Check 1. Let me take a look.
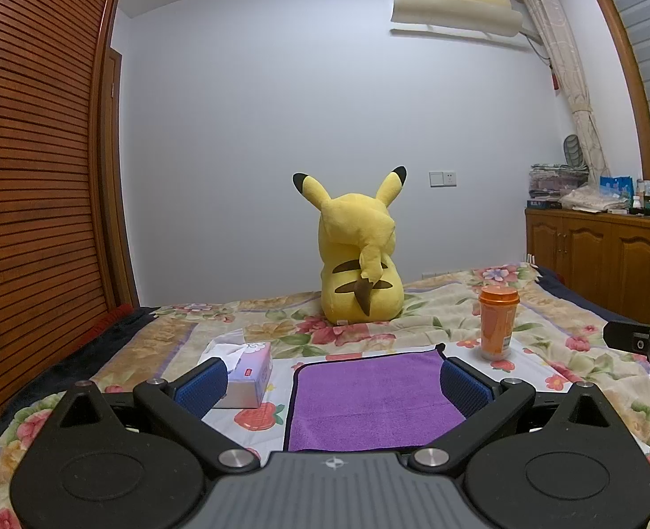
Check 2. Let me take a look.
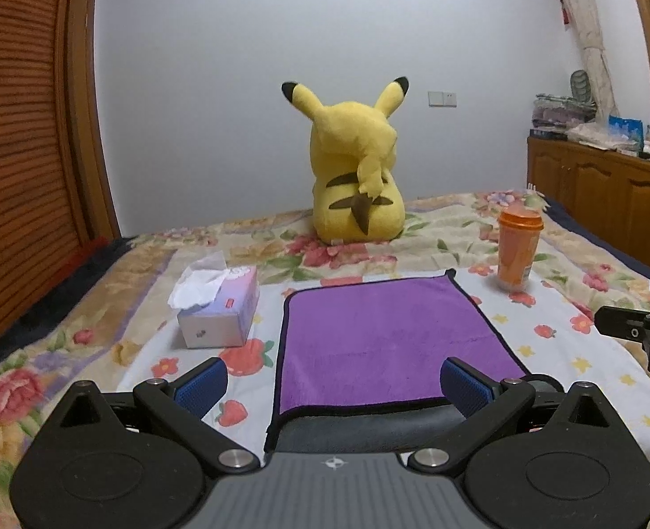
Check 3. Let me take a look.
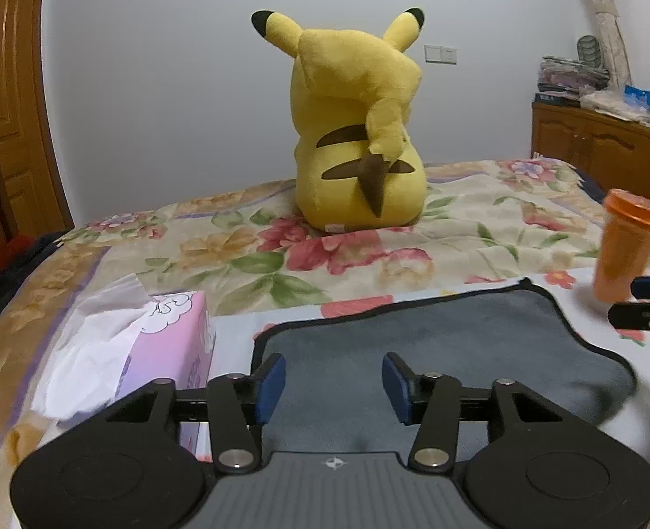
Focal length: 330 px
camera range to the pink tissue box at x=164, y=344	8.4in
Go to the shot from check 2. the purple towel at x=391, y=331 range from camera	16.9in
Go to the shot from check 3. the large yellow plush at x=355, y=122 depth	19.1in
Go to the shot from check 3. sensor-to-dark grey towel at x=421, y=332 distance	10.9in
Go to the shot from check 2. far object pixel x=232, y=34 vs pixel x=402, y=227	Pixel x=232, y=34
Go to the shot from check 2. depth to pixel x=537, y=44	55.5in
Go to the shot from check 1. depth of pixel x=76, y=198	29.5in
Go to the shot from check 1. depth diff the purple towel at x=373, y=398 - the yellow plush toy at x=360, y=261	-14.4in
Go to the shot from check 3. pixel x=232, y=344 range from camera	11.8in
